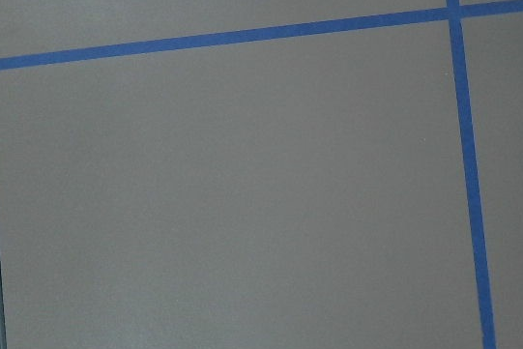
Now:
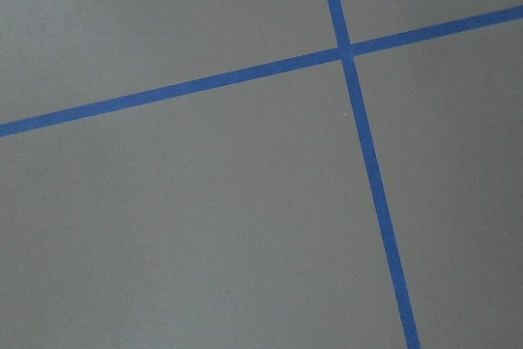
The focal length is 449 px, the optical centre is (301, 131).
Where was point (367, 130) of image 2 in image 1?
[466, 93]
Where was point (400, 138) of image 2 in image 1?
[498, 105]
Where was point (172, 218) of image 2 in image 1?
[262, 156]
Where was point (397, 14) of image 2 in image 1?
out of view
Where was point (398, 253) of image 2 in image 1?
[482, 219]
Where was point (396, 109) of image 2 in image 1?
[498, 76]
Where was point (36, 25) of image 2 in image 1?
out of view
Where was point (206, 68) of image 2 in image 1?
[312, 13]
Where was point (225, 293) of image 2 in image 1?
[305, 235]
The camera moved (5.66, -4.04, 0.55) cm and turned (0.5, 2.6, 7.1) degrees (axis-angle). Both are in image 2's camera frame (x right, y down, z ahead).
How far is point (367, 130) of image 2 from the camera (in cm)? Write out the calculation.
Match in image 1: (466, 93)
Lens distortion: small
With the camera's turn undone = (466, 93) rotated by (-0.5, -2.6, -7.1) degrees = (438, 79)
Disparity in x = 438 − 367 = 71 px
Pixels from centre = 438 − 301 = 137 px
Depth = (focal length × move right − pixels from centre × move ahead) / disparity = (449 × 5.66 − 137 × 0.55) / 71 = (2541.34 − 75.35) / 71 = 2465.99 / 71 = 34.7 cm
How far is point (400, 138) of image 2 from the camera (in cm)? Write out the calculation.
Match in image 1: (498, 105)
Lens distortion: small
With the camera's turn undone = (498, 105) rotated by (-0.5, -2.6, -7.1) degrees = (470, 87)
Disparity in x = 470 − 400 = 70 px
Pixels from centre = 470 − 301 = 169 px
Depth = (focal length × move right − pixels from centre × move ahead) / disparity = (449 × 5.66 − 169 × 0.55) / 70 = (2541.34 − 92.95) / 70 = 2448.39 / 70 = 35.0 cm
